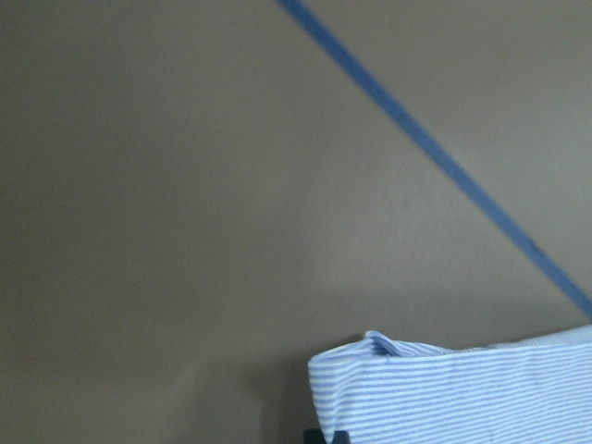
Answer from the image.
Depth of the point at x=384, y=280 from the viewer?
about 211 mm
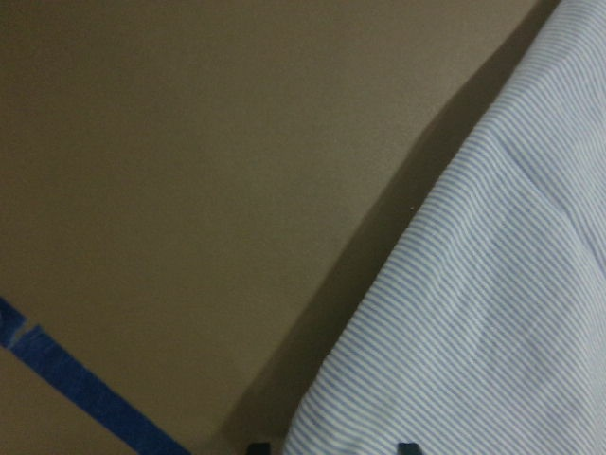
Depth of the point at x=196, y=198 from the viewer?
about 147 mm
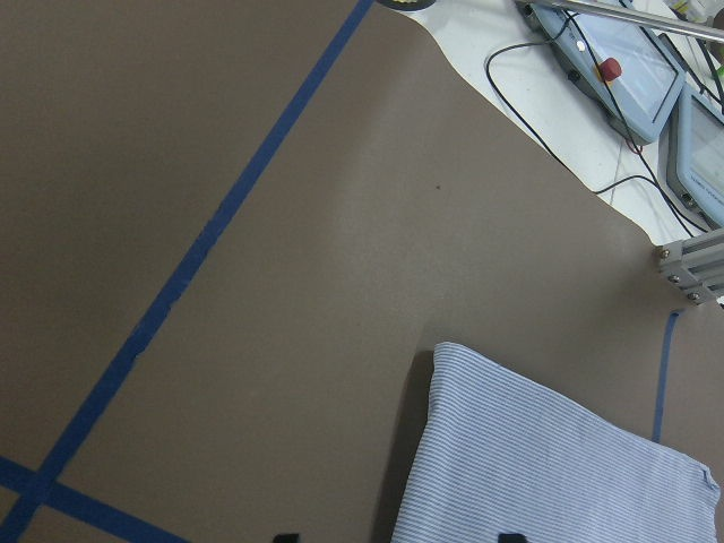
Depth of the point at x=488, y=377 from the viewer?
about 363 mm
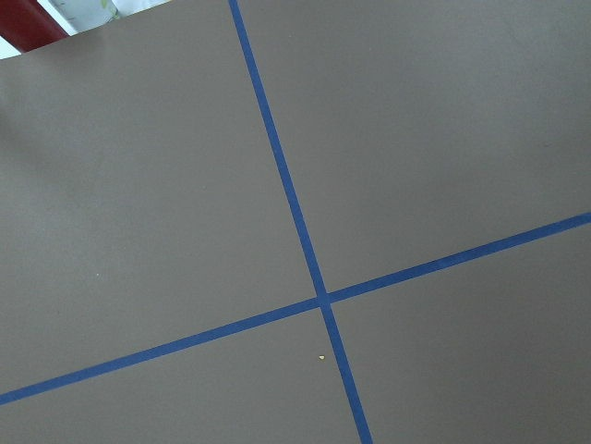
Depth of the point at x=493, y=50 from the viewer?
about 462 mm
